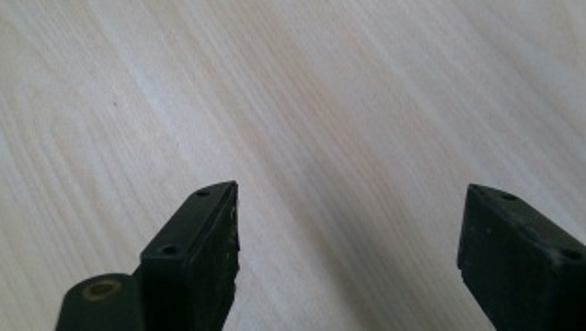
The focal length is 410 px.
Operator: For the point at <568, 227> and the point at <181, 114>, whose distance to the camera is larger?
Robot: point at <181, 114>
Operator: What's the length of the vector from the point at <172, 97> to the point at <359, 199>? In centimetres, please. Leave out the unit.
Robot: 8.0
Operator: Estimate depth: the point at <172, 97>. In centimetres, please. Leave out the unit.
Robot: 15.5
